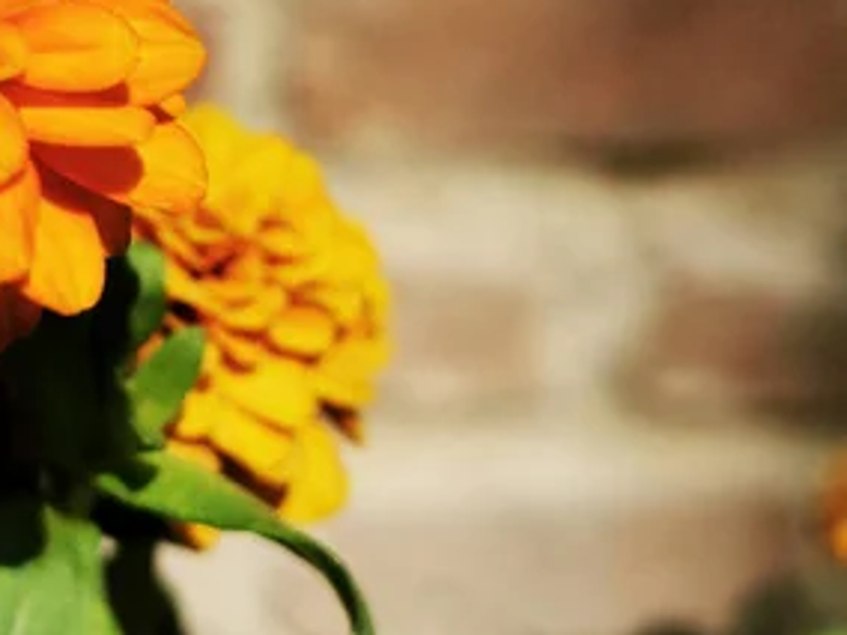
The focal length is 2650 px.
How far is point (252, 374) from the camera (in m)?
0.279
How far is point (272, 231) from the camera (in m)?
0.282
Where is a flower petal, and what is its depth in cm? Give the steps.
Position in the image: (138, 171)
Edges: (37, 156), (207, 174)
Span in pixels = sqrt((207 - 37)^2 + (174 - 156)^2) = 171 px
Actual span ≈ 1.5 cm
Distance = focal length * actual span / span in pixels = 2650 * 1.5 / 171 = 23.2 cm
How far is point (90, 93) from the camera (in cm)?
23.7
